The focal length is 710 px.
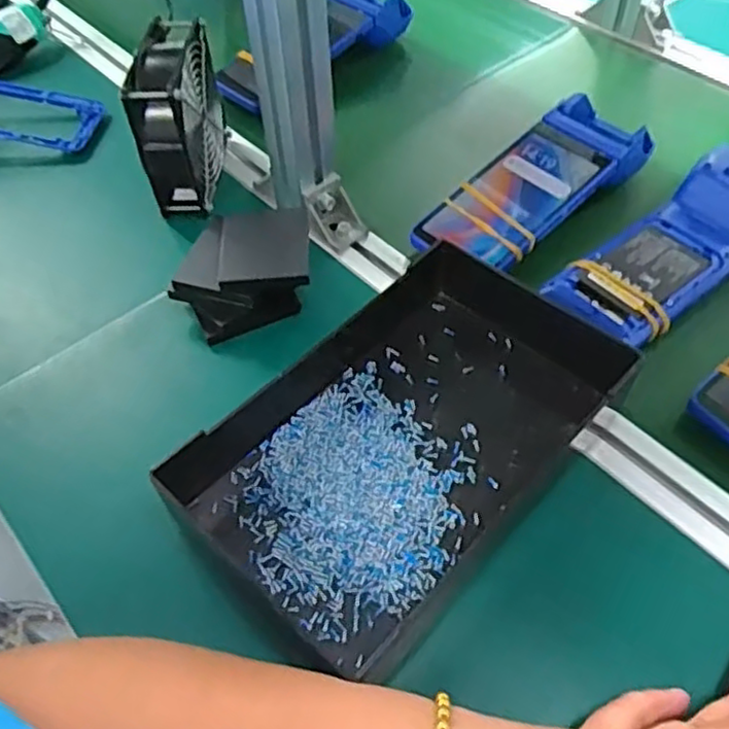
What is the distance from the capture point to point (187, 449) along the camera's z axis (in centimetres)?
39.8

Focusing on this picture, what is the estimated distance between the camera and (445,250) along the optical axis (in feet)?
1.645

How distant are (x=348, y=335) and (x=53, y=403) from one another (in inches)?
8.21

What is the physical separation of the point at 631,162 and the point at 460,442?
0.303m

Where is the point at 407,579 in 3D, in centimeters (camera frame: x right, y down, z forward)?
(2.4, 12.0, 39.6)

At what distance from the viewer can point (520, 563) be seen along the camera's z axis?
40.8 centimetres

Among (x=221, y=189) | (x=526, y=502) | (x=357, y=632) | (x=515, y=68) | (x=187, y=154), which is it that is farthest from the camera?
(x=515, y=68)

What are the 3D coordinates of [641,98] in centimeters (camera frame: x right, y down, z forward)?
(28.9, -27.8, 73.6)

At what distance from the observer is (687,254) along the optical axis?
0.532 meters

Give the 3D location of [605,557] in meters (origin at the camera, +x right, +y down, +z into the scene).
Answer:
(0.141, 0.113, 0.413)

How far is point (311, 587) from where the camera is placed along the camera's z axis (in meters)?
0.393

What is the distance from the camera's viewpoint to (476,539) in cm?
41.0

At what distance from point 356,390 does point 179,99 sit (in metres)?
0.259

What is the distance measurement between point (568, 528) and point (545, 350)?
0.412 feet

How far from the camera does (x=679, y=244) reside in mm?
539

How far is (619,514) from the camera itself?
1.398 feet

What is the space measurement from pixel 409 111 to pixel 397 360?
451 mm

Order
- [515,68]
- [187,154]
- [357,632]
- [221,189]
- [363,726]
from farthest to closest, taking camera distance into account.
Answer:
[515,68] > [221,189] > [187,154] > [357,632] > [363,726]

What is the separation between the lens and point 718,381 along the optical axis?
0.462 m

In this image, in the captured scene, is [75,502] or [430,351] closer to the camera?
[75,502]

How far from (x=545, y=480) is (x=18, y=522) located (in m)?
0.326

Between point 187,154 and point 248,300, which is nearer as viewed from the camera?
point 248,300

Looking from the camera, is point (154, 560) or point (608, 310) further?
point (608, 310)
